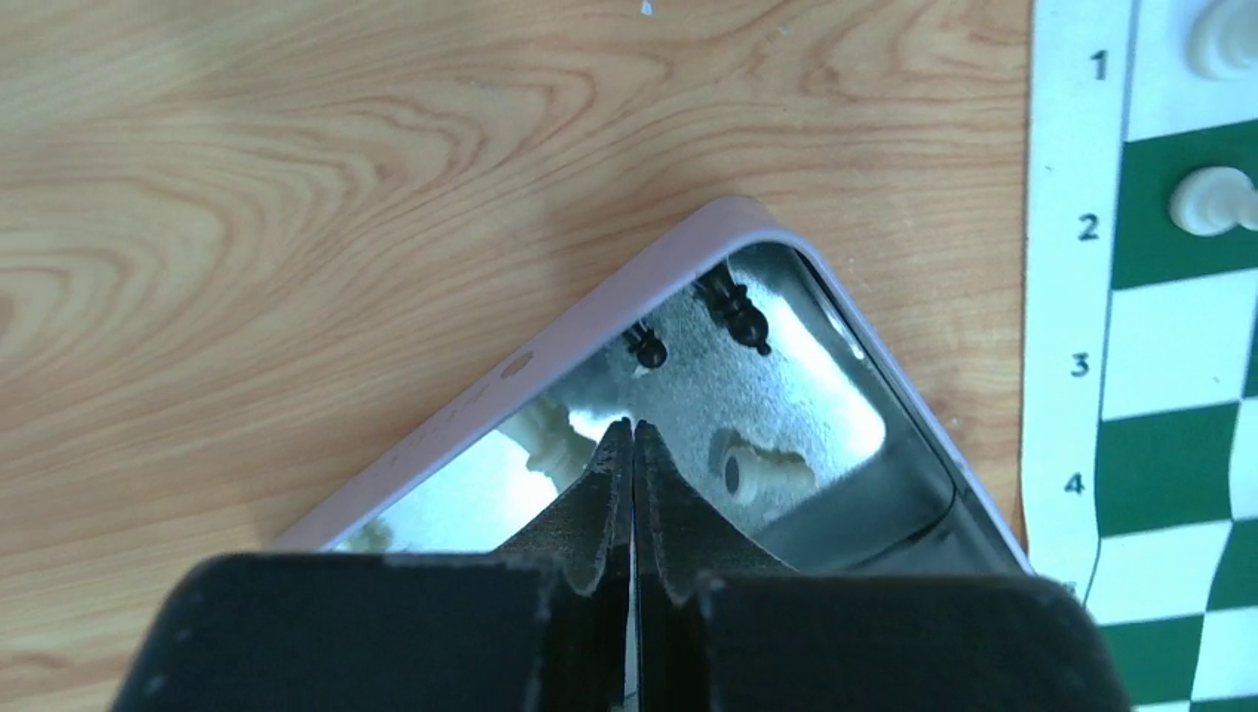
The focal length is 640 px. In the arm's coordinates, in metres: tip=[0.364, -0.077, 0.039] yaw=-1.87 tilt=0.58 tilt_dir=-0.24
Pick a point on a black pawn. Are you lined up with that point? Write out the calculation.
Black pawn: at (644, 341)
Going straight down, the gripper lands at: (639, 396)
Offset right in the picture ≈ 0.002 m
Offset up in the picture ≈ 0.015 m
Picture right, in the arm's axes = (cos(yaw), sin(yaw)) = (cos(-1.87), sin(-1.87)) = (-0.295, -0.956)
Picture up, in the arm's axes = (-sin(yaw), cos(yaw)) = (0.956, -0.295)
Move = offset right * picture right + offset up * picture up = 0.002 * (-0.295, -0.956) + 0.015 * (0.956, -0.295) = (0.014, -0.006) m
Goal = tip + move = (0.364, -0.077) + (0.014, -0.006) = (0.378, -0.083) m
Length of the move = sqrt(0.014^2 + (-0.006)^2) = 0.015 m
Lined up (within 0.02 m)? 0.015 < 0.02, so yes
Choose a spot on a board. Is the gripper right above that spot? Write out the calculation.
Board: at (1141, 289)
Going straight down, the gripper lands at: (639, 396)
Offset right in the picture ≈ 0.129 m
Offset up in the picture ≈ 0.032 m
Picture right, in the arm's axes = (cos(yaw), sin(yaw)) = (cos(-1.87), sin(-1.87)) = (-0.295, -0.956)
Picture up, in the arm's axes = (-sin(yaw), cos(yaw)) = (0.956, -0.295)
Move = offset right * picture right + offset up * picture up = 0.129 * (-0.295, -0.956) + 0.032 * (0.956, -0.295) = (-0.007, -0.133) m
Goal = tip + move = (0.364, -0.077) + (-0.007, -0.133) = (0.357, -0.210) m
Length of the move = sqrt((-0.007)^2 + (-0.133)^2) = 0.133 m
Lined up (within 0.02 m)? 0.133 >= 0.02, so no
